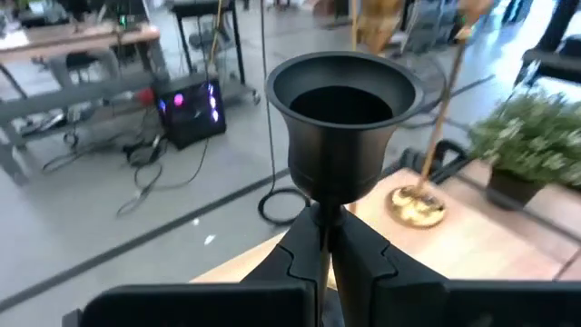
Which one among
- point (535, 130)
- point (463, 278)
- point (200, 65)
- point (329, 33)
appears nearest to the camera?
point (463, 278)

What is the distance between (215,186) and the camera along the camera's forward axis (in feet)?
6.506

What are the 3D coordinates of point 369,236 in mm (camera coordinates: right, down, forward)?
(20, 19, 79)

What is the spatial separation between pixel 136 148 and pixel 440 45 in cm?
447.3

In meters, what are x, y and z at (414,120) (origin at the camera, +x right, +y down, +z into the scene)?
(1.085, -0.413, 2.617)

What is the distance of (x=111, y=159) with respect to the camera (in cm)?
227.8

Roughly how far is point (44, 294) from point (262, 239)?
1049mm

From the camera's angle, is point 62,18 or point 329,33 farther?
point 329,33

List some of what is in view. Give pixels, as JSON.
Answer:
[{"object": "black candle stick holder", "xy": [342, 107]}]

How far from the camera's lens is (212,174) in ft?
6.851

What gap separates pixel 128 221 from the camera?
68.37 inches

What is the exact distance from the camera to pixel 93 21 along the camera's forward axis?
88.61 inches

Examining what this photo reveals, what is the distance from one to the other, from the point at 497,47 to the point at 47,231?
5.684 metres

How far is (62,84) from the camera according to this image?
2832 millimetres

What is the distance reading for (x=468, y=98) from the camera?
116.97 inches

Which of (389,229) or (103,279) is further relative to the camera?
(103,279)

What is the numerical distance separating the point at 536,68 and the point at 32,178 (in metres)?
2.922

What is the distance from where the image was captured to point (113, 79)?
85.77 inches
